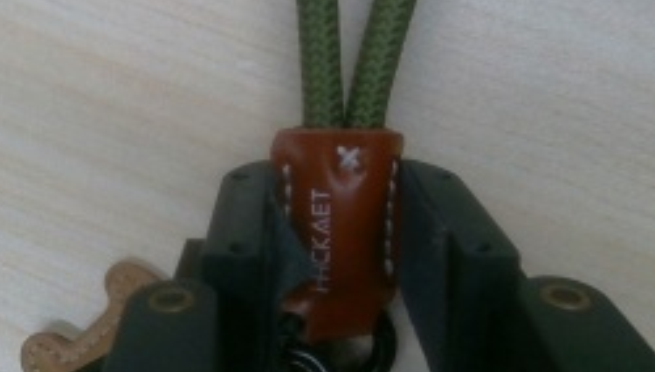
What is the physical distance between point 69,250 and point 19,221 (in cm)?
1.3

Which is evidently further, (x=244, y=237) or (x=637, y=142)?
(x=637, y=142)

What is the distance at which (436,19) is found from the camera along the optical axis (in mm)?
116

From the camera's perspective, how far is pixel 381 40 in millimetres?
95

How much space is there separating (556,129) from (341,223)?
2.11 inches

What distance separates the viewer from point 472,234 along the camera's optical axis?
78 mm

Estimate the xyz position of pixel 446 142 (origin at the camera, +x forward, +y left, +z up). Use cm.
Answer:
(12.0, -2.4, 0.9)

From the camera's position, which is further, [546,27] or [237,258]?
[546,27]

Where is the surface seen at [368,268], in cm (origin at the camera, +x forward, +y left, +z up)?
(9.8, -0.7, -1.4)

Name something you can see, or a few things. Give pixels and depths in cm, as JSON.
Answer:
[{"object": "tan leather charm", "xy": [72, 341], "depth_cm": 12.5}]

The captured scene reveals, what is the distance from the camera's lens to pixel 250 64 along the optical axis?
0.382 ft

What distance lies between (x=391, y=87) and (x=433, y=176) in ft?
0.087

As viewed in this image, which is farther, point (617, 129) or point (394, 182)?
point (617, 129)

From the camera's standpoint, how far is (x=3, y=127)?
4.62 inches

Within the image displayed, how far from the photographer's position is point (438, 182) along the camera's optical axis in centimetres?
9.2

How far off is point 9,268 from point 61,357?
0.076ft

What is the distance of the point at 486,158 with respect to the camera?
12.0 centimetres

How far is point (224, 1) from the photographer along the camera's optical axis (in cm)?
11.4
